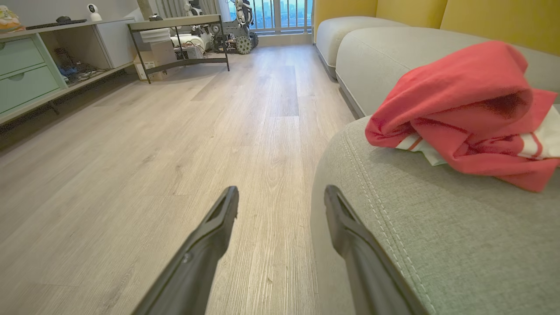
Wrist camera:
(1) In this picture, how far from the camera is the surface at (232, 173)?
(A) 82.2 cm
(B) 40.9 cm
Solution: (A) 82.2 cm
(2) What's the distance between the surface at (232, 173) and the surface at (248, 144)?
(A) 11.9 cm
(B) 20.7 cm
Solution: (B) 20.7 cm
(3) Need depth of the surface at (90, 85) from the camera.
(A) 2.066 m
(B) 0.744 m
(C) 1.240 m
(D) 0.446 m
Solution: (A) 2.066 m
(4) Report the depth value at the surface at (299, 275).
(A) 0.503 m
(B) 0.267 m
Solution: (A) 0.503 m
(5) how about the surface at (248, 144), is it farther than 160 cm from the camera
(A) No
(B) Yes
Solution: (A) No
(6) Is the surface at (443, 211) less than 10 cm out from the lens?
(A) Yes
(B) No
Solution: (B) No
